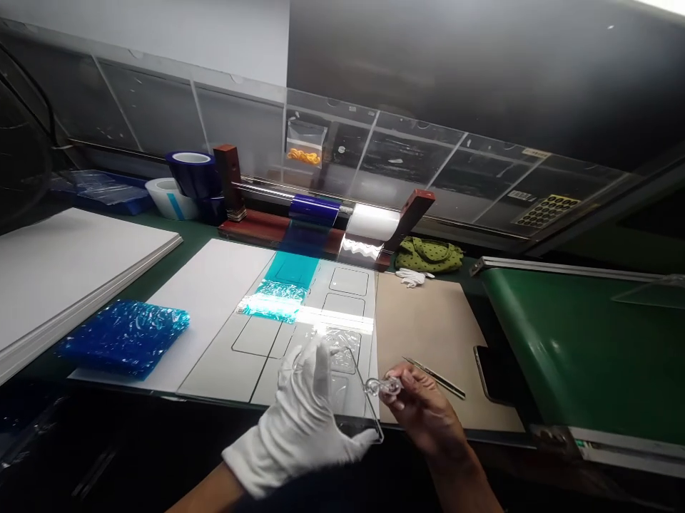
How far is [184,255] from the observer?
644 mm

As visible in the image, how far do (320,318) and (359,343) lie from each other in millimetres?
125

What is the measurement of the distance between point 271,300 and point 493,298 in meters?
0.56

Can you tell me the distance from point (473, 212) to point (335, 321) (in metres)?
0.63

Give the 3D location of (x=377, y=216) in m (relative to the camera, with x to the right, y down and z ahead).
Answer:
(0.098, -0.146, 0.617)

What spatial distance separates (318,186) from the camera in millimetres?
718

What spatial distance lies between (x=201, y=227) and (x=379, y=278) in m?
0.63

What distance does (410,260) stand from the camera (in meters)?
0.75

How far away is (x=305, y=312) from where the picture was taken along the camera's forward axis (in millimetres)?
571

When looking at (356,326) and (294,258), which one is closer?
(356,326)

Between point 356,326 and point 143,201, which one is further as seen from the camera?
point 143,201

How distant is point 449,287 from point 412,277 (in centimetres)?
14.5

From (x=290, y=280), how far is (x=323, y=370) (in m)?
0.42

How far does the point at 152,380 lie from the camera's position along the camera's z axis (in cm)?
40.9

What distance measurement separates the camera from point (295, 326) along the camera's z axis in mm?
538

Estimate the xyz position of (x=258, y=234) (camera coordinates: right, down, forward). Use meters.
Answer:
(-0.263, -0.093, 0.691)

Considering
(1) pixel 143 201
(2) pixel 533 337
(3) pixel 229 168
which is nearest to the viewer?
(2) pixel 533 337

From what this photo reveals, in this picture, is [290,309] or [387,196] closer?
[290,309]

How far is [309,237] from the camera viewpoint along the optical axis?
26.69 inches

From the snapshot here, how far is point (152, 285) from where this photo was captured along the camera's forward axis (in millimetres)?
582

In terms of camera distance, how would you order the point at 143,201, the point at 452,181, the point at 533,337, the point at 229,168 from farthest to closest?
the point at 143,201
the point at 452,181
the point at 229,168
the point at 533,337

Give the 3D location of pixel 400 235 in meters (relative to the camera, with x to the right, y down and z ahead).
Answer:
(0.173, -0.085, 0.668)

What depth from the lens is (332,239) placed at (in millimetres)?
691
